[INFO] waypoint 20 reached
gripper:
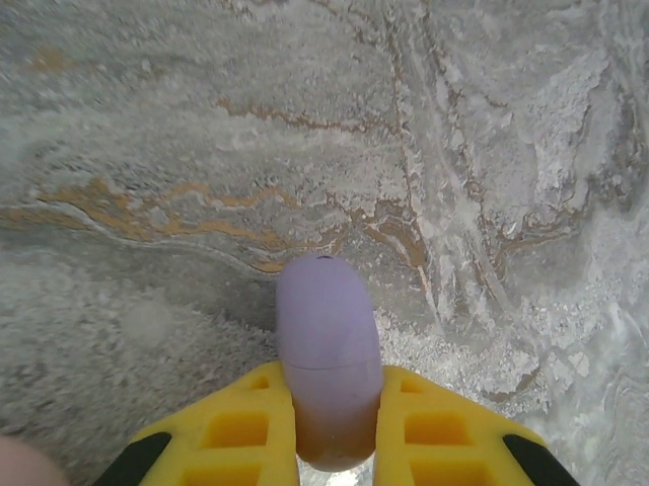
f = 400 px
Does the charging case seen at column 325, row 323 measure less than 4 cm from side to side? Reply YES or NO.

YES.

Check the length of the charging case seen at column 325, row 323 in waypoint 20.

Roughly 4.5 cm.

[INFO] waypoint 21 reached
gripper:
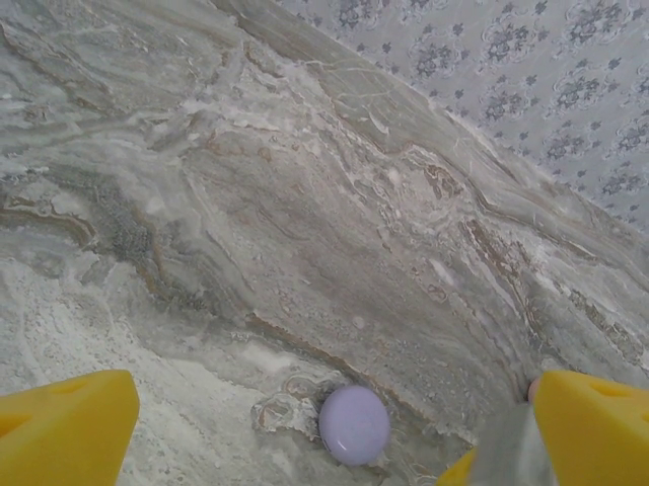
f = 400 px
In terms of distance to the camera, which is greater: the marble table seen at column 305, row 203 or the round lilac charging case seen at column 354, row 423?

The marble table.

